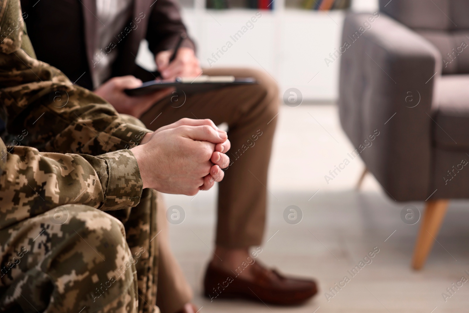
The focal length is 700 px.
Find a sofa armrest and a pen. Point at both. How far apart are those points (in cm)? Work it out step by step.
Sofa armrest: pixel (388, 96), depth ≈ 168.7 cm
Pen: pixel (174, 52), depth ≈ 161.1 cm
Gap across the image ≈ 51.7 cm
Depth gap = 168.7 − 161.1 = 7.6 cm
Distance = √(gap across the image² + depth gap²) = √(51.7² + 7.6²) = 52.3 cm
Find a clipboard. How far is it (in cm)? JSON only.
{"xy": [190, 84], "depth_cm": 140.5}
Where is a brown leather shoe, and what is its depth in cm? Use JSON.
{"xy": [258, 286], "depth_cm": 160.5}
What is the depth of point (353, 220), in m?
2.00
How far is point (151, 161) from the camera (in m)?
1.15
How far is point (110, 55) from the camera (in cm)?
158.5
